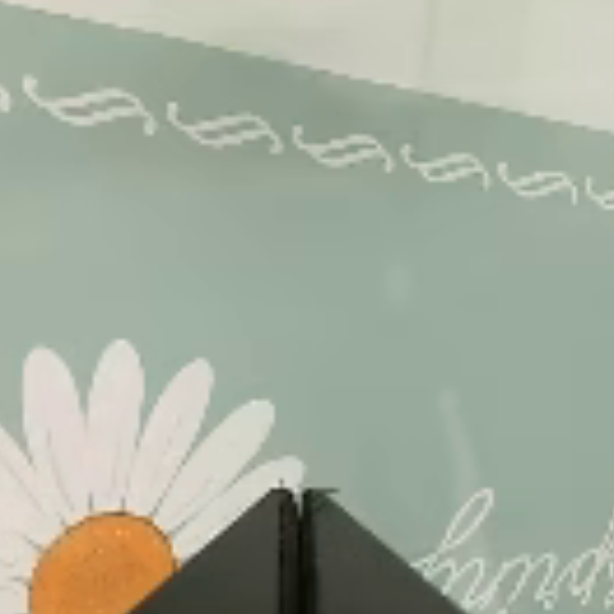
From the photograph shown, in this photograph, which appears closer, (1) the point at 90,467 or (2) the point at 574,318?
(1) the point at 90,467

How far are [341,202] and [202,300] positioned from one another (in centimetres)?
4.7

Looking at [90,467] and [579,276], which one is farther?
[579,276]

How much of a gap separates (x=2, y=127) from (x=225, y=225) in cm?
5.8

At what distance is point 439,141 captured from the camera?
306 millimetres

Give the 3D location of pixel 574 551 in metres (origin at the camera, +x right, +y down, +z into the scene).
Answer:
(0.085, 0.077, 0.350)

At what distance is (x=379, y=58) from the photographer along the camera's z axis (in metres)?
0.293

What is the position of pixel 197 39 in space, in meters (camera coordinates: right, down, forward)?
(-0.026, -0.063, 0.265)

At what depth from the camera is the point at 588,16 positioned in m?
0.330

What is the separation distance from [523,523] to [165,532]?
0.120 m

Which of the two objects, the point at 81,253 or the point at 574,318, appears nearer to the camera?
the point at 81,253

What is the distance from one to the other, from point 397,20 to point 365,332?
8.2 cm

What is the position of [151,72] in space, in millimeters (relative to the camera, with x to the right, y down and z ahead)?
(-36, -54, 260)

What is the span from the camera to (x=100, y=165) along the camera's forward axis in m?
0.255

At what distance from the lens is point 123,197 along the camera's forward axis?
259 millimetres

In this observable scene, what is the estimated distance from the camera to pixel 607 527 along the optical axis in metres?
0.358

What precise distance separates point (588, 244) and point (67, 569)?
0.596 feet

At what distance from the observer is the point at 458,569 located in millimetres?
325

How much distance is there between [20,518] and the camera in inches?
9.94

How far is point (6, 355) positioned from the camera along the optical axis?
24.8cm

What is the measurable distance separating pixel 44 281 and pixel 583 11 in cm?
17.9
